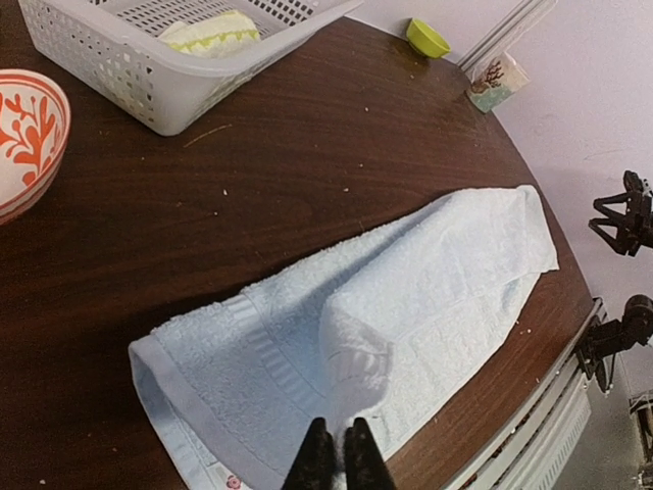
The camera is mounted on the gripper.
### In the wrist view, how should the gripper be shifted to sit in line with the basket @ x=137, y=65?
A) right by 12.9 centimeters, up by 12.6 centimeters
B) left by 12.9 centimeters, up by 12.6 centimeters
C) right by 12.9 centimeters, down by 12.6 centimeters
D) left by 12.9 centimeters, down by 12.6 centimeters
B) left by 12.9 centimeters, up by 12.6 centimeters

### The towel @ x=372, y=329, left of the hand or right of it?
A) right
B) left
A) right

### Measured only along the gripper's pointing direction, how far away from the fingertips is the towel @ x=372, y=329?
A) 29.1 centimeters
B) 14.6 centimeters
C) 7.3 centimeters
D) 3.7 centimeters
B) 14.6 centimeters

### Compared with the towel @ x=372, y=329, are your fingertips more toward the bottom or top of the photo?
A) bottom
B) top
A) bottom

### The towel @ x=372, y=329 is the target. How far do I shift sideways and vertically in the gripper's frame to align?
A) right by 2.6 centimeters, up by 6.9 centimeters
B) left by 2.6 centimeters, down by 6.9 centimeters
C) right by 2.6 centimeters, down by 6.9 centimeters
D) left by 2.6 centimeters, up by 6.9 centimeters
C) right by 2.6 centimeters, down by 6.9 centimeters

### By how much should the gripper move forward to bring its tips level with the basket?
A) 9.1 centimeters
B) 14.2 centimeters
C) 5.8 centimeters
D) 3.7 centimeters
B) 14.2 centimeters

